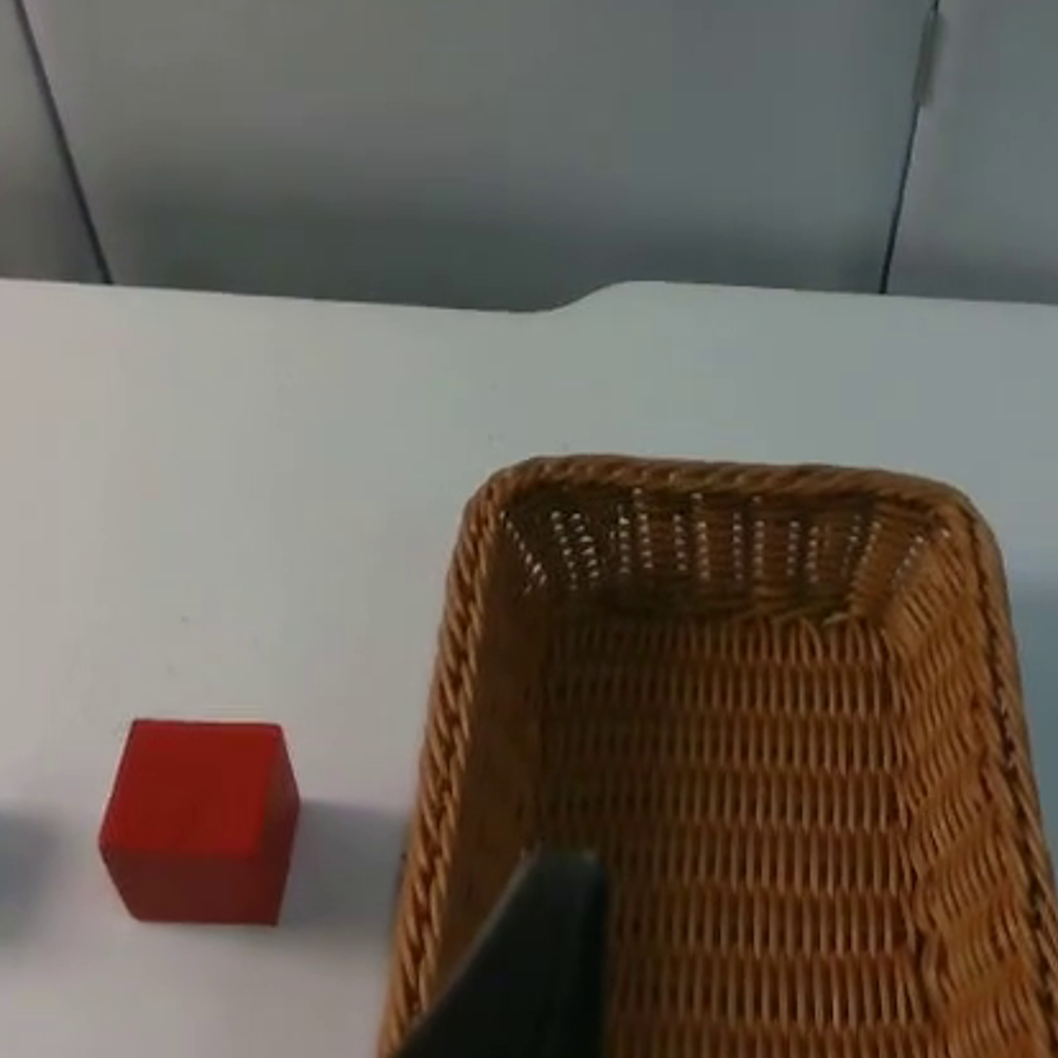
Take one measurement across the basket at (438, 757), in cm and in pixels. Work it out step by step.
True size ≈ 20.1 cm
Edge pixels: (417, 784), (1036, 784)
Size in the image = 1036 - 417 = 619 px
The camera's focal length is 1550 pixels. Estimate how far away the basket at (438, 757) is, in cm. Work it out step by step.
Distance from the camera = focal length × true size / size in the image = 1550 × 20.1 / 619 = 50.3 cm
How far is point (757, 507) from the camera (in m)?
0.60
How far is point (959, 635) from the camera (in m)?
0.57
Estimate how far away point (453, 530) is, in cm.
65.4
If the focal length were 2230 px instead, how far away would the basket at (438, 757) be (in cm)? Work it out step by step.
Distance from the camera = focal length × true size / size in the image = 2230 × 20.1 / 619 = 72.4 cm
